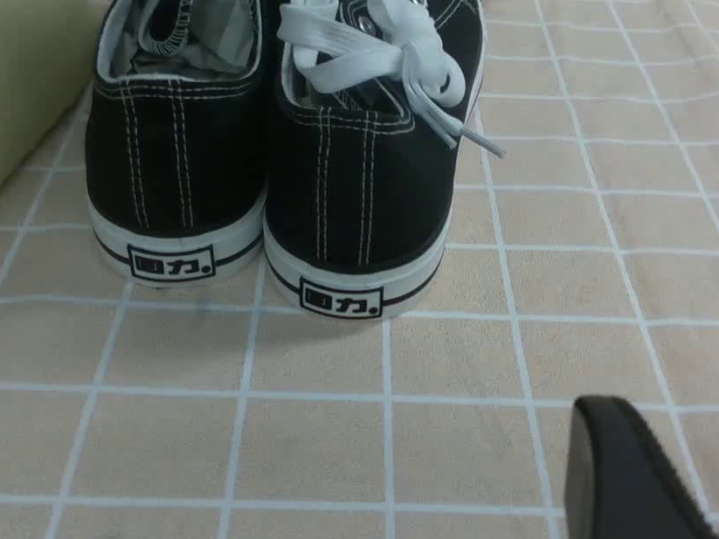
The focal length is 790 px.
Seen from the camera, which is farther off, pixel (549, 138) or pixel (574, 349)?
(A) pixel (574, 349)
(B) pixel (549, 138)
B
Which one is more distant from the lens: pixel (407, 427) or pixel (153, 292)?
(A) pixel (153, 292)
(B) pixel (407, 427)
A
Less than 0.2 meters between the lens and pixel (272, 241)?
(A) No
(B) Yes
A
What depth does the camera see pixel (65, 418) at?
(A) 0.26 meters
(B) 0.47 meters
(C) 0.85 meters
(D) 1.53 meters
A
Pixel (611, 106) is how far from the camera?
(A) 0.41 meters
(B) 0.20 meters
A
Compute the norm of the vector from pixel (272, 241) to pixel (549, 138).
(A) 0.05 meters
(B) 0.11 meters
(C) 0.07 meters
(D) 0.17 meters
D
